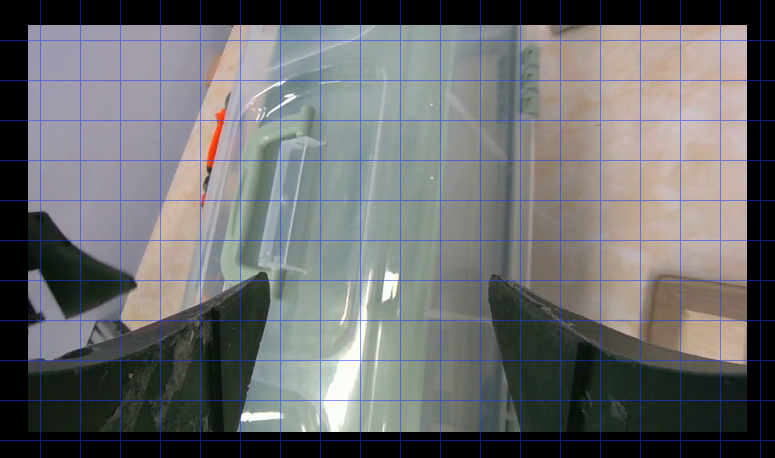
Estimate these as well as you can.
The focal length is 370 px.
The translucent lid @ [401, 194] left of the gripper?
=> No
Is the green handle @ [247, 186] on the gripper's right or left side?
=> Left
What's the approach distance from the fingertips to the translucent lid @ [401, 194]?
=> Approximately 4.6cm
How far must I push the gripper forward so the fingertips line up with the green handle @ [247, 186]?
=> Approximately 8.7cm
